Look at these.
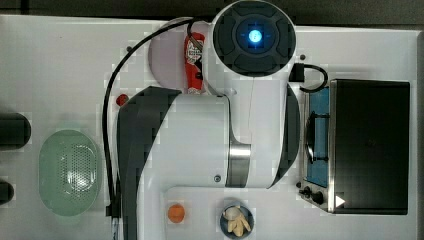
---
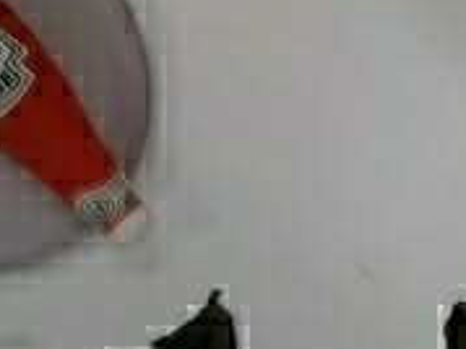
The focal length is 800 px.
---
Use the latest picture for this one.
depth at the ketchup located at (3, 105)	468 millimeters.
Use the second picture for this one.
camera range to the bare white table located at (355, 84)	537 millimeters.
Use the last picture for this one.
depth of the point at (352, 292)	532 millimeters.
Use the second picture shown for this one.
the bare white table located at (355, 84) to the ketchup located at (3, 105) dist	227 millimeters.
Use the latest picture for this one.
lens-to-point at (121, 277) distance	522 millimeters.
